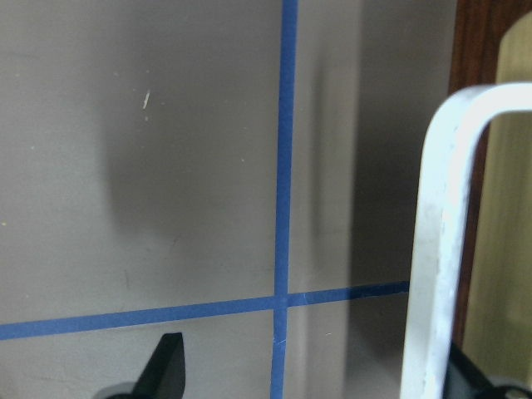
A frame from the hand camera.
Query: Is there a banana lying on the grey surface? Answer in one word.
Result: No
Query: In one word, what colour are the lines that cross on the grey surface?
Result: Blue
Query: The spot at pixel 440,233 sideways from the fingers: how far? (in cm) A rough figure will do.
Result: 5 cm right, roughly.
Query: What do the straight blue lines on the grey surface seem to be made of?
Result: Tape or paint
